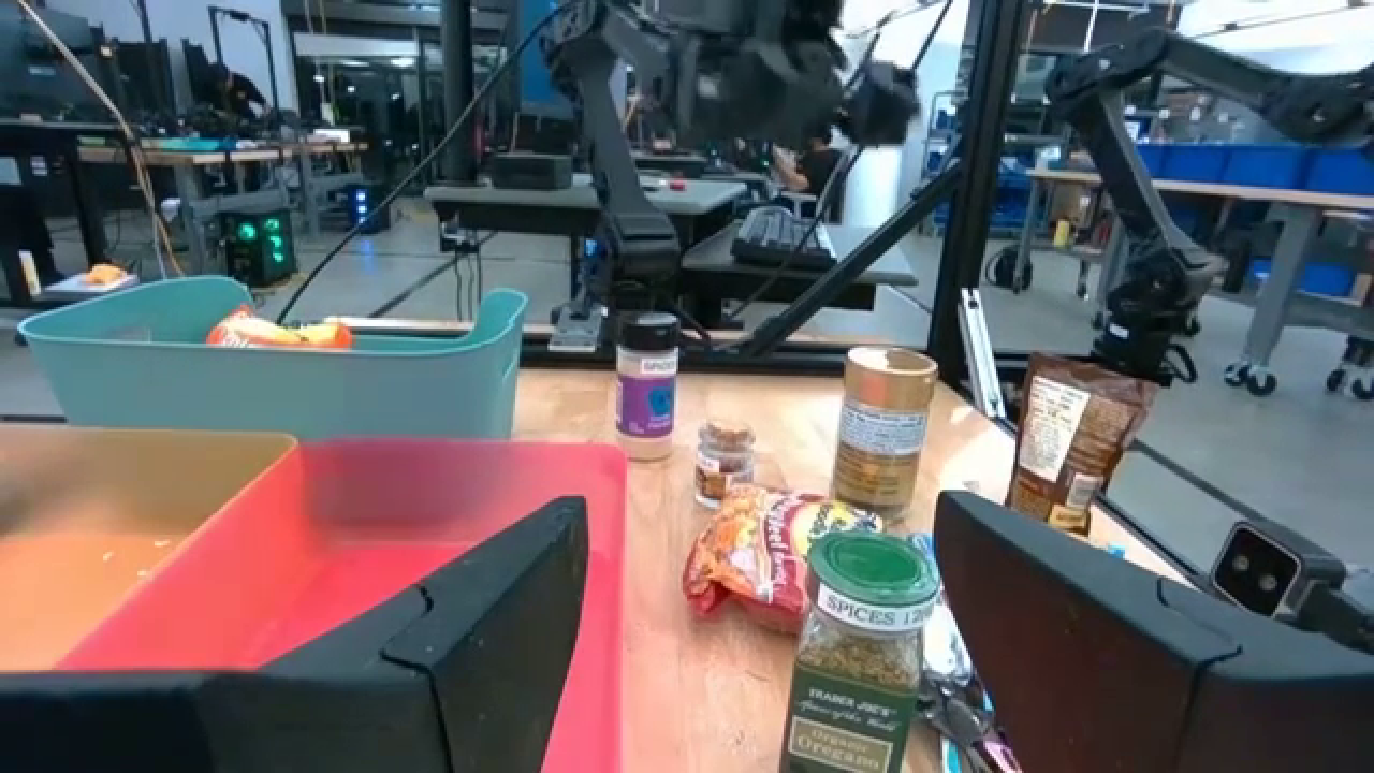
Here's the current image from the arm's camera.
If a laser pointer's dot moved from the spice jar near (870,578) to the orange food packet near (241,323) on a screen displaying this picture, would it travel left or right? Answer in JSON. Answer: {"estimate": "left"}
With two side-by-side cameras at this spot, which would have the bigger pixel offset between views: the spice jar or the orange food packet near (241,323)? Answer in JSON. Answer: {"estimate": "the spice jar"}
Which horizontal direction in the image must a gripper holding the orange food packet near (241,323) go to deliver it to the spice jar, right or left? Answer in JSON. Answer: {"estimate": "right"}
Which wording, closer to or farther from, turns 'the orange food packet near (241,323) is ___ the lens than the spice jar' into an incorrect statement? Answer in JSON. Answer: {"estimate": "closer to"}
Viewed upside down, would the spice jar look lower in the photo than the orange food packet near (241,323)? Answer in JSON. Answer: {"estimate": "no"}
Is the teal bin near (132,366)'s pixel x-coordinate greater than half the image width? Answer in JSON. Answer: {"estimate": "no"}
